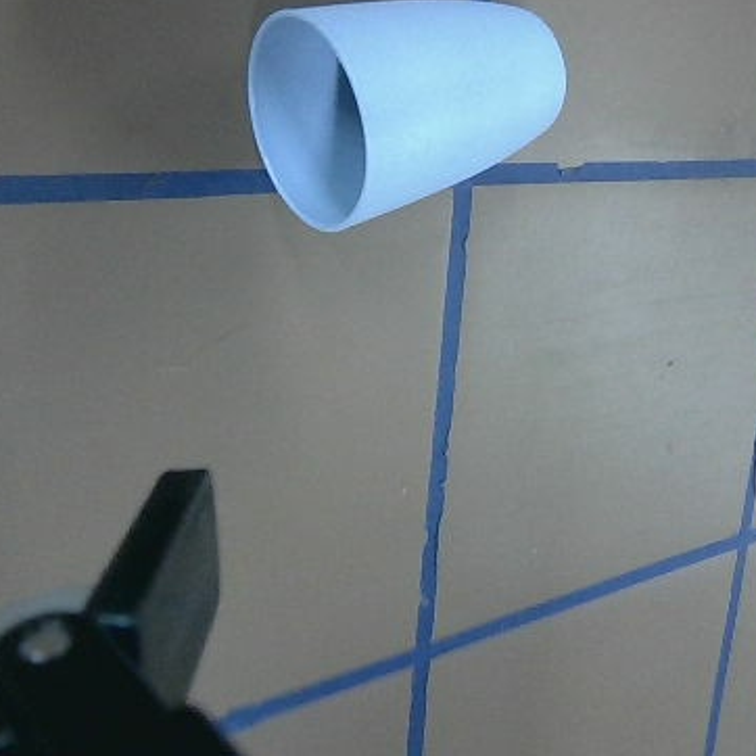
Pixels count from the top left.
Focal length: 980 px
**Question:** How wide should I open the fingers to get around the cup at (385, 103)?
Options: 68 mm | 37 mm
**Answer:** 68 mm

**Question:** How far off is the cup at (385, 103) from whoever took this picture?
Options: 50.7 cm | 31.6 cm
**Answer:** 31.6 cm

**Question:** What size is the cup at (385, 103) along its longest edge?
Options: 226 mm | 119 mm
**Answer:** 119 mm

